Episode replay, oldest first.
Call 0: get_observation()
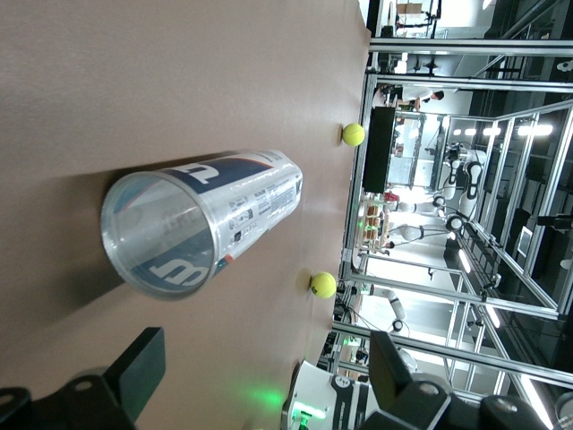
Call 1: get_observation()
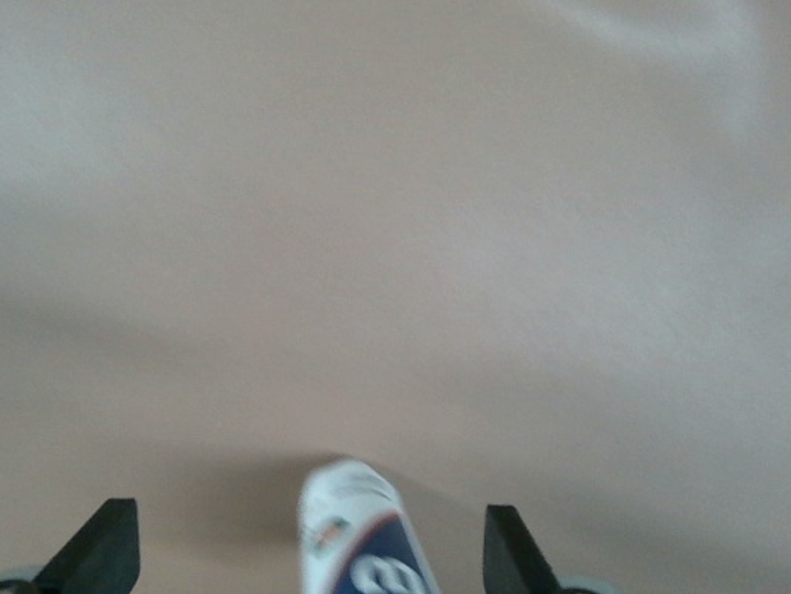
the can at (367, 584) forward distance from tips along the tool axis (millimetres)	119
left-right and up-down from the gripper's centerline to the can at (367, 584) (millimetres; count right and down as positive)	[+19, +82]
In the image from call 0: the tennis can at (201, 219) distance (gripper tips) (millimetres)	87
